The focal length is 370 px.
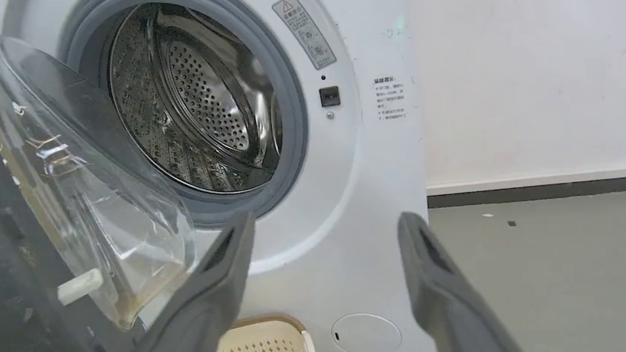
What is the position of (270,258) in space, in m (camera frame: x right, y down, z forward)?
(-0.065, 0.126, 0.551)

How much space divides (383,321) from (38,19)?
2.053 ft

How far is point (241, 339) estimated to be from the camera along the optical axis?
585 mm

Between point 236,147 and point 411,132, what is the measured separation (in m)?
0.590

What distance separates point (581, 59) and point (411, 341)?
2.327 feet

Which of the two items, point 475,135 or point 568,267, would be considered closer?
point 568,267

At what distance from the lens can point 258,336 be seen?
58.5 centimetres

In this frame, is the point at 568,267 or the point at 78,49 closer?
the point at 78,49

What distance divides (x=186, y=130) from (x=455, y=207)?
0.739 meters

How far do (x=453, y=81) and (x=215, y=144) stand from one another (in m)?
0.588

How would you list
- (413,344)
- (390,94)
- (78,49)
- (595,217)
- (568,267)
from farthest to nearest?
(595,217) > (568,267) > (413,344) > (78,49) > (390,94)

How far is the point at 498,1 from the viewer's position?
76.8cm

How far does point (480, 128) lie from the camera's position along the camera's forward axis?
34.87 inches

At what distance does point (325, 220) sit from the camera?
1.647ft

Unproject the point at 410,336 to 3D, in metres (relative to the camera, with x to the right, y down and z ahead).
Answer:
(0.155, 0.256, 0.556)

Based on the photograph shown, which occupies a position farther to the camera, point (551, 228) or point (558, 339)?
point (551, 228)

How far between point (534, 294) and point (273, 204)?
551mm

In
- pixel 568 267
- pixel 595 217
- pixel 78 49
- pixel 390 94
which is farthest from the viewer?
pixel 595 217

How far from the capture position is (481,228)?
89.2 centimetres

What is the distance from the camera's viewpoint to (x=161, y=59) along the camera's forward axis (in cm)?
86.4

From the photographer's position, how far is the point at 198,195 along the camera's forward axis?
1.922 feet

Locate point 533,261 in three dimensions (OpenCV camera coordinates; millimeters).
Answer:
(478, 184, 758)

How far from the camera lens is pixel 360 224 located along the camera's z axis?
18.81 inches
